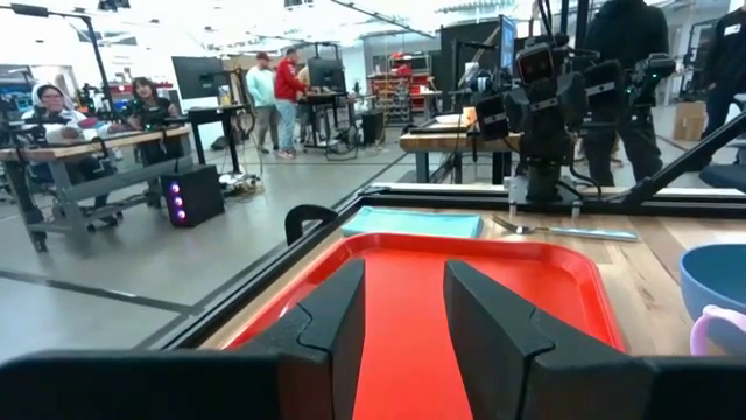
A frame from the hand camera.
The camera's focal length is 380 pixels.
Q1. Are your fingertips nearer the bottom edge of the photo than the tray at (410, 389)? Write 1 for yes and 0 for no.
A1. 0

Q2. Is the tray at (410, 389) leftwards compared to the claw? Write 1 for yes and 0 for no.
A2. 0

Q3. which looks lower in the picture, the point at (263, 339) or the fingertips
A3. the point at (263, 339)

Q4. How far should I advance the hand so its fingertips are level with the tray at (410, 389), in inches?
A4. approx. 6.1 inches

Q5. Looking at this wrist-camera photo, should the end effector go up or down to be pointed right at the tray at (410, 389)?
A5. down

